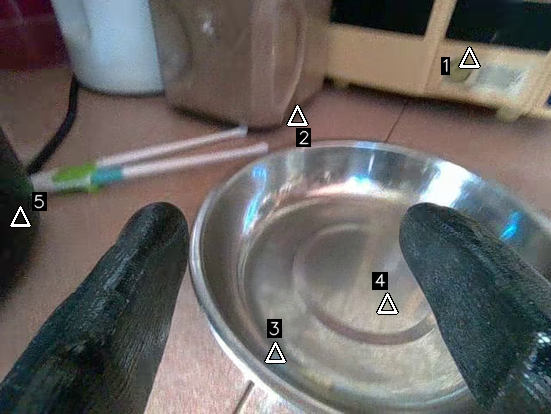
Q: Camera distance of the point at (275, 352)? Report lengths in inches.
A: 5.6
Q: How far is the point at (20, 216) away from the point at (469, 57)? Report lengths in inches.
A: 12.3
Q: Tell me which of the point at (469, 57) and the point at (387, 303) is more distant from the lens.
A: point at (469, 57)
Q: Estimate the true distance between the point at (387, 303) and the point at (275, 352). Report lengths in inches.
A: 2.4
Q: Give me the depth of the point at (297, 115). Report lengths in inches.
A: 12.0
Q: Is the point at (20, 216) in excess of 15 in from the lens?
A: no
